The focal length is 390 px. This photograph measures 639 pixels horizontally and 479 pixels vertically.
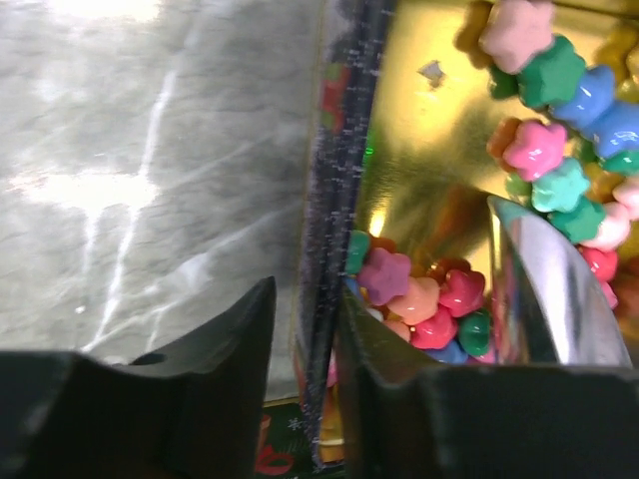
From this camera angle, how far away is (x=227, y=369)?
0.241 feet

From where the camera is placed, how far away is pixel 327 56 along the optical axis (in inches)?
4.71

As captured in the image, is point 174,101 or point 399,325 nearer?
point 174,101

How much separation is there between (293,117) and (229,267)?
0.07 metres

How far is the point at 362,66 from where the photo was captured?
0.09 metres

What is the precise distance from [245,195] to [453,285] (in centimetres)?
10.2

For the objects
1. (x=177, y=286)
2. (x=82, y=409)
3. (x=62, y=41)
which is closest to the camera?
(x=82, y=409)

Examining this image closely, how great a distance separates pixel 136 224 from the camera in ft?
0.47

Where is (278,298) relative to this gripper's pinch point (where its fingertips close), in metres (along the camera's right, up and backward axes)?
(-0.012, -0.008, -0.025)

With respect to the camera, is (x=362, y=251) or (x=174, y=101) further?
(x=362, y=251)

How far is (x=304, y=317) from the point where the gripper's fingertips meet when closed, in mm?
12

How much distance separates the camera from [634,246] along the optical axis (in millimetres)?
202

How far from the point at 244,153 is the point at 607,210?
0.16 metres

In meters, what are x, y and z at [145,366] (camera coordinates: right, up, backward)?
(-0.030, -0.022, -0.068)

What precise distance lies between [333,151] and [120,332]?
0.12 meters

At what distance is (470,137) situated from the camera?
15.6 cm

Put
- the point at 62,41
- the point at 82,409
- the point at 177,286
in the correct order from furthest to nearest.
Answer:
1. the point at 177,286
2. the point at 62,41
3. the point at 82,409

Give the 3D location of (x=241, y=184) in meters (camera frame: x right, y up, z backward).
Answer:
(-0.029, 0.022, -0.147)

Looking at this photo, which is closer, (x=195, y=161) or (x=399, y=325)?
(x=195, y=161)

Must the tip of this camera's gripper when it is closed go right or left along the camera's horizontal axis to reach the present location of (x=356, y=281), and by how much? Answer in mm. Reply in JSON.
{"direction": "right", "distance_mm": 22}

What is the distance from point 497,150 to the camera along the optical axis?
0.16m

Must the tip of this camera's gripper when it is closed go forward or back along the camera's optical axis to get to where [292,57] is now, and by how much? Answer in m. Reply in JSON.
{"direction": "back", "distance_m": 0.018}

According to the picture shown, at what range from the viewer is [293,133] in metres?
0.14

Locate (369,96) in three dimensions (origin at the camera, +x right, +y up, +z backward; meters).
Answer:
(0.013, 0.036, -0.095)

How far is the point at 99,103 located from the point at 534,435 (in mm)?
142

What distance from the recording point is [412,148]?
15.4cm

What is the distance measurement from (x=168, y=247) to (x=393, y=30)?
114 mm
